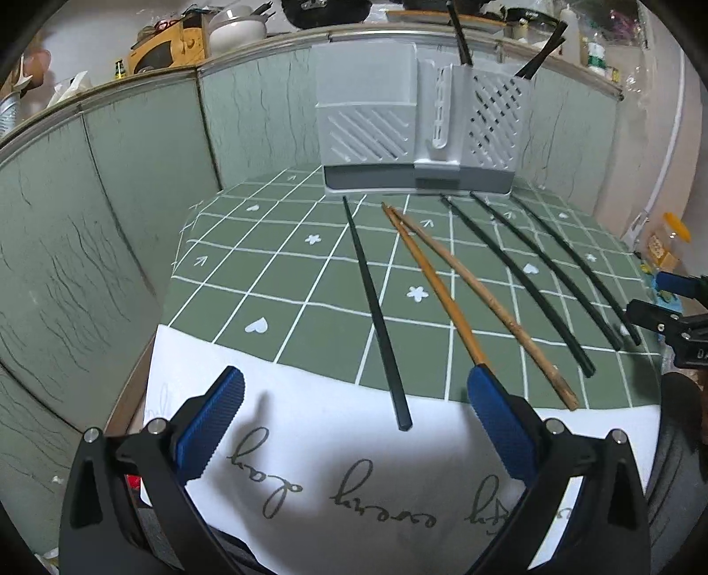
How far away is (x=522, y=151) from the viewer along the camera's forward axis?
58.8 cm

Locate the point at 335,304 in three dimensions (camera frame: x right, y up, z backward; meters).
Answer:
(-0.013, -0.007, -0.182)

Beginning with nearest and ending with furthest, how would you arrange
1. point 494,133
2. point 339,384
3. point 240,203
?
point 339,384
point 494,133
point 240,203

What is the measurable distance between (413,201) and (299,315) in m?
0.19

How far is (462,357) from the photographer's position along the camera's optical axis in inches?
5.81

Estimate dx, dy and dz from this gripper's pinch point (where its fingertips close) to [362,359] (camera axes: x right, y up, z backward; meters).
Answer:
(0.005, -0.002, -0.021)

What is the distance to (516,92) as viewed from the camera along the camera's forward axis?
197mm

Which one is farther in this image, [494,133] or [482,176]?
[482,176]

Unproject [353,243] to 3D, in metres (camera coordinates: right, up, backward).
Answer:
(-0.001, 0.045, -0.232)

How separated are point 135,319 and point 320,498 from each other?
2.413ft

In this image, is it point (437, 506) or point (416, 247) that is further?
point (416, 247)

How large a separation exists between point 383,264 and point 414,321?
0.06 metres

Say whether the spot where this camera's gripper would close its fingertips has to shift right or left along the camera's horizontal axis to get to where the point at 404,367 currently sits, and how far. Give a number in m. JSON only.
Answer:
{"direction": "right", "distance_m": 0.028}

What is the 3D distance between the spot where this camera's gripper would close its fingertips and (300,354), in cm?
4.0

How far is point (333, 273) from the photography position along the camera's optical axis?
206 millimetres

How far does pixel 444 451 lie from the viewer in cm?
11.0

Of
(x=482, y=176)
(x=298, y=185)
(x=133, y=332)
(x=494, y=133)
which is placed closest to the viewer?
(x=494, y=133)

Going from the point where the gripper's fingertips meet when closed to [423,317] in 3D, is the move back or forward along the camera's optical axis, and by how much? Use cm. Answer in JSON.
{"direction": "forward", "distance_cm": 4.0}

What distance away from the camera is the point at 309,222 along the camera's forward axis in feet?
0.86

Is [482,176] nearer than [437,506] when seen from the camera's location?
No

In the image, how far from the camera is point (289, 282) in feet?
0.66

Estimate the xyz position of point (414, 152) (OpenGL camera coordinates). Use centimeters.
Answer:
(6.6, 15.8, -26.7)

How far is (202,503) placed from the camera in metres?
0.09

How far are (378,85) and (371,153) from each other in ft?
0.26

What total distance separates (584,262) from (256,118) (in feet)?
2.87

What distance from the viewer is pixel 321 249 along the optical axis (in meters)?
0.23

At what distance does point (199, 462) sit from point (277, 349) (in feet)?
0.32
